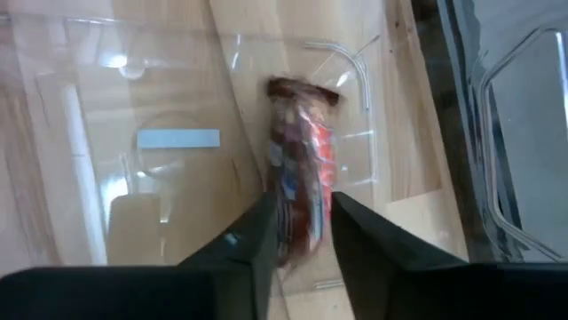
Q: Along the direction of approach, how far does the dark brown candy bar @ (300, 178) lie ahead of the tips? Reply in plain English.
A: Along the tool axis, the dark brown candy bar @ (300, 178) sits beyond the tool tip by 1.1 in.
